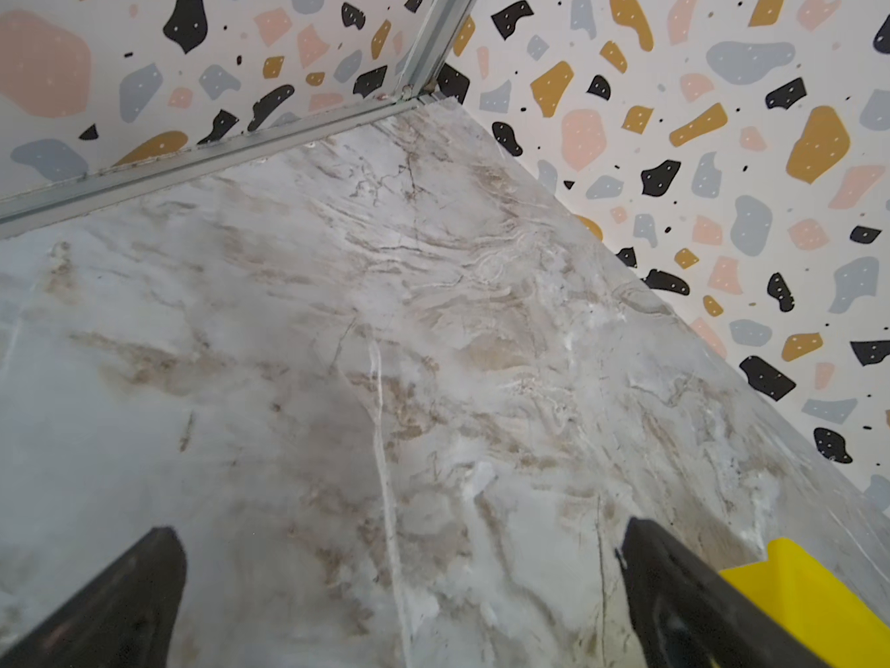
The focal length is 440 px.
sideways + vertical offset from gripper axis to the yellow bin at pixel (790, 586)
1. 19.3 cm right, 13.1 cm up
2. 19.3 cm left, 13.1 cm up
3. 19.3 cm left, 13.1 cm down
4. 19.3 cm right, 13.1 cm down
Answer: 4
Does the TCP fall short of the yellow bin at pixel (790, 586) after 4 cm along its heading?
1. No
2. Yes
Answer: 2
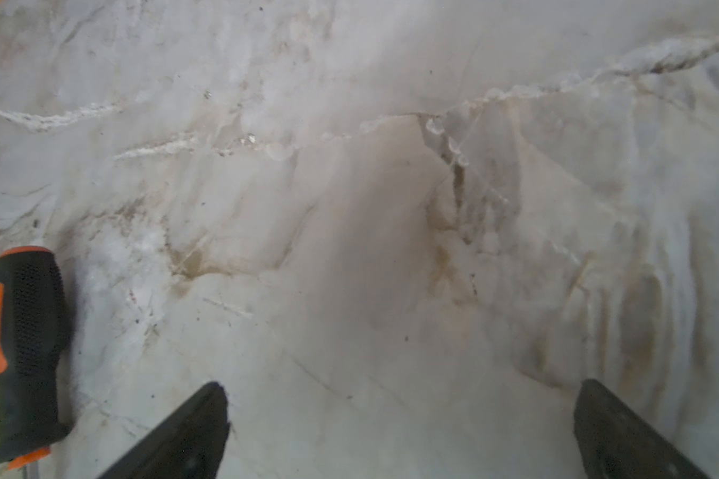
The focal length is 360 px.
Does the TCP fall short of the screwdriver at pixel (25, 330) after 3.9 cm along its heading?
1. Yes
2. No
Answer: 1
